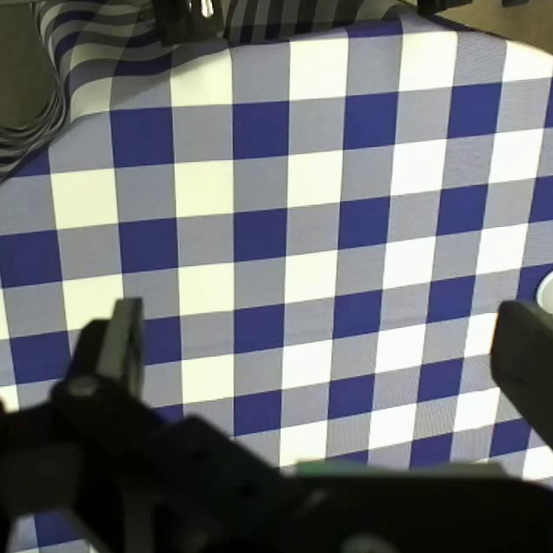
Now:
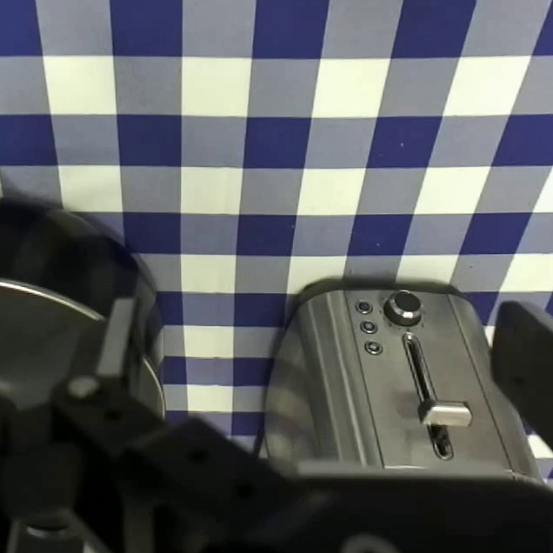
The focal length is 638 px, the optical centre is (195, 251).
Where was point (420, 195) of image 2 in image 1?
hidden
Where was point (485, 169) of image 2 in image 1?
hidden
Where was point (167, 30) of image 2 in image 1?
hidden
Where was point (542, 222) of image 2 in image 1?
hidden
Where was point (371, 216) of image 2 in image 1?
hidden
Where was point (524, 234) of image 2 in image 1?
hidden
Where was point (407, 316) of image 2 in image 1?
out of view
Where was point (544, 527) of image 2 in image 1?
on the gripper
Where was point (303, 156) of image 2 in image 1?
hidden
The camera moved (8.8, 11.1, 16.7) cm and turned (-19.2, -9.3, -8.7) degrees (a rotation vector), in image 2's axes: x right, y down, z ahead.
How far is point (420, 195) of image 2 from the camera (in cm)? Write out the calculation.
In image 1: hidden, so can't triangulate
Depth ≈ 47.0 cm
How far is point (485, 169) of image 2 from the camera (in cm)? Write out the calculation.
In image 1: hidden, so can't triangulate
Depth ≈ 45.6 cm
